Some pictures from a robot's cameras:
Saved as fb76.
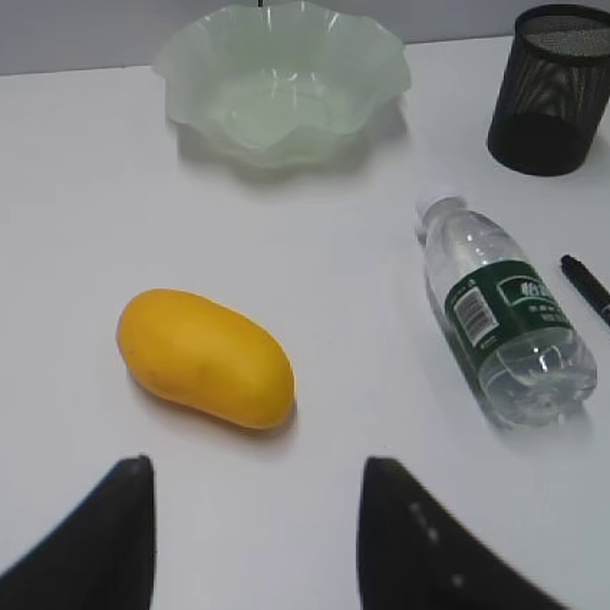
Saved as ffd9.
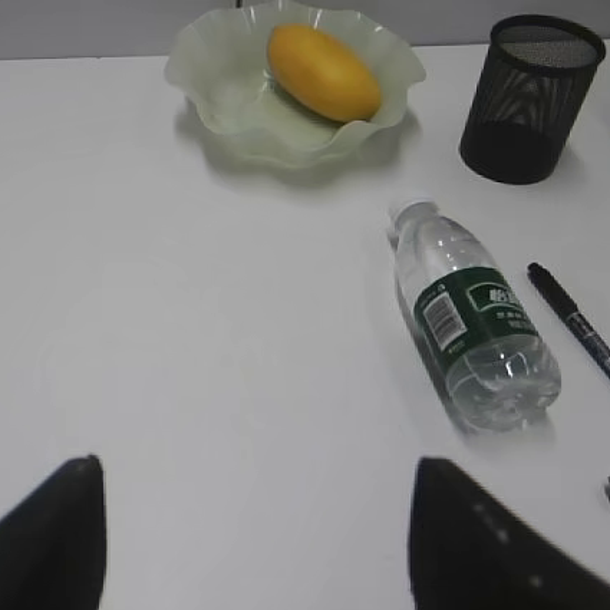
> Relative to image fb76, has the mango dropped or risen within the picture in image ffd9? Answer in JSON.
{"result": "risen"}
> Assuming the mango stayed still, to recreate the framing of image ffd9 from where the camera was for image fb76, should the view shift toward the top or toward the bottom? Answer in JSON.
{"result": "toward the bottom"}
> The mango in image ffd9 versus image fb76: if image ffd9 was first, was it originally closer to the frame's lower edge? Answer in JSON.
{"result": "no"}
